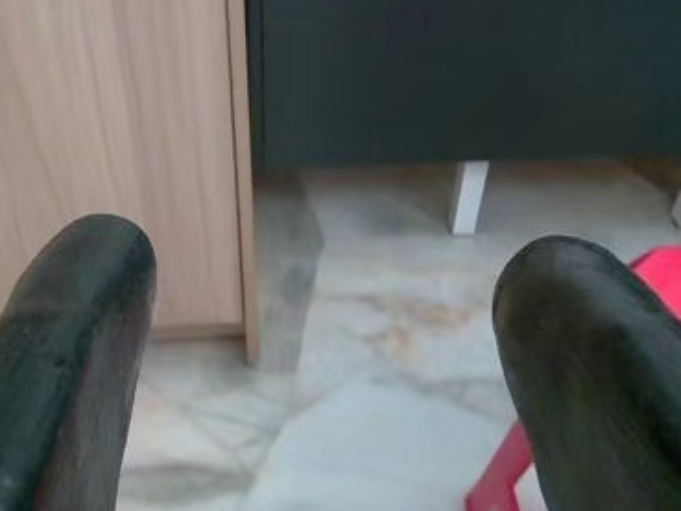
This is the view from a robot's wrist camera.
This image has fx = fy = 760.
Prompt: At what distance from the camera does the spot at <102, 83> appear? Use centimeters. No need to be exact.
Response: Approximately 75 cm.

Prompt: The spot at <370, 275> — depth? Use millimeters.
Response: Estimated at 1246 mm.

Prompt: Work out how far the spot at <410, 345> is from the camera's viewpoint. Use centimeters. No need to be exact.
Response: The depth is 114 cm.

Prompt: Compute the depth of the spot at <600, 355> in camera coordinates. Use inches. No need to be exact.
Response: That's 3 in.

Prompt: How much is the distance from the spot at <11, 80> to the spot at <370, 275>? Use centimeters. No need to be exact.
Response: Roughly 67 cm in a straight line.

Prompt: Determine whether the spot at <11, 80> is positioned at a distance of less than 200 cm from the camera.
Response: yes

